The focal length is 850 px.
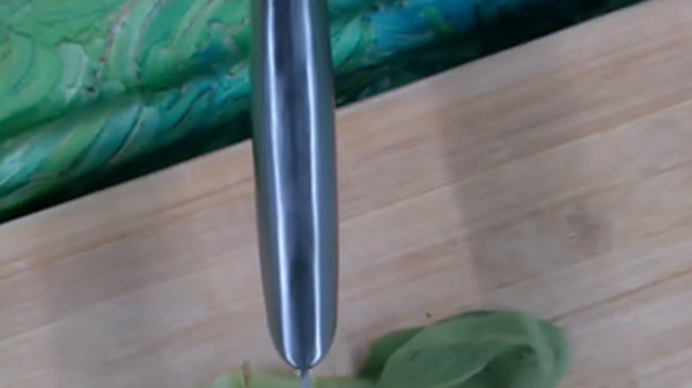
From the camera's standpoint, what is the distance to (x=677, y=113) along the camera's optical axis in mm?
304

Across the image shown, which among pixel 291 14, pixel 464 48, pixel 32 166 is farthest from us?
pixel 464 48

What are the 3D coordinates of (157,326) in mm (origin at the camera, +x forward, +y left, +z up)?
(290, 65, -46)

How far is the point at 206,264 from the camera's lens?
0.292 metres

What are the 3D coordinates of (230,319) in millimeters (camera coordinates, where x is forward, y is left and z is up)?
(291, 40, -43)

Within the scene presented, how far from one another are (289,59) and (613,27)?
0.181m

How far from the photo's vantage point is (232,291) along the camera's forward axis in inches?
11.48

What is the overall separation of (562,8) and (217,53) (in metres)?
0.125

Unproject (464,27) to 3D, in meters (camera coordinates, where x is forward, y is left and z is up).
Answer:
(0.301, -0.041, 0.058)

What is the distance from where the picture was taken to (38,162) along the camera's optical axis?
28.6 cm

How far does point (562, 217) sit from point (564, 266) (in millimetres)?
17

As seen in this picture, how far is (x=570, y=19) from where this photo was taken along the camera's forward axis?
0.314 m

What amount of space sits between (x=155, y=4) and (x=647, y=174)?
187 millimetres

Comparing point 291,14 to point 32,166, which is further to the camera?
point 32,166

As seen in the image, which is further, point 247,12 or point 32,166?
point 247,12

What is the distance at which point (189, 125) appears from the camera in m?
0.293

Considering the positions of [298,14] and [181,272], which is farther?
[181,272]

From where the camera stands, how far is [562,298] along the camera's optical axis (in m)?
0.295

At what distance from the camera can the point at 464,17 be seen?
0.299 meters

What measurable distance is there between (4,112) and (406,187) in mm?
149

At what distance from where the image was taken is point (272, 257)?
0.169 meters

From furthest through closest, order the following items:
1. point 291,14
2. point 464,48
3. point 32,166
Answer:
point 464,48
point 32,166
point 291,14

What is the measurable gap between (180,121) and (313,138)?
137mm
